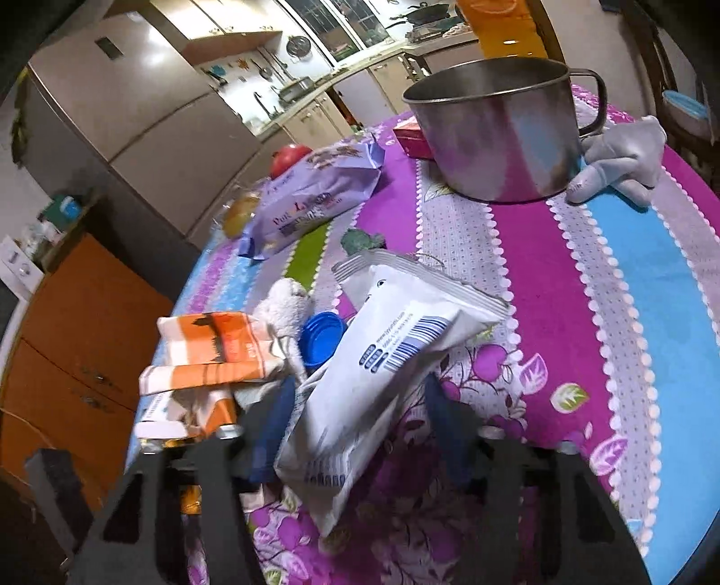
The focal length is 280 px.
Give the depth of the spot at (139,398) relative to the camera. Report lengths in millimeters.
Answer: ~602 mm
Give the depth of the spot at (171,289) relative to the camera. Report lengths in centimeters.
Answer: ~84.2 cm
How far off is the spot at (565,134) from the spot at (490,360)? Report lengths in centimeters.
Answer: ~14.9 cm
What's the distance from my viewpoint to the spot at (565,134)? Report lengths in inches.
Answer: ~4.3 in
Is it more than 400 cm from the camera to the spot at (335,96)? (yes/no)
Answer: no
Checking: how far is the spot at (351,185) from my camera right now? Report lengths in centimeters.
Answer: ~24.6 cm
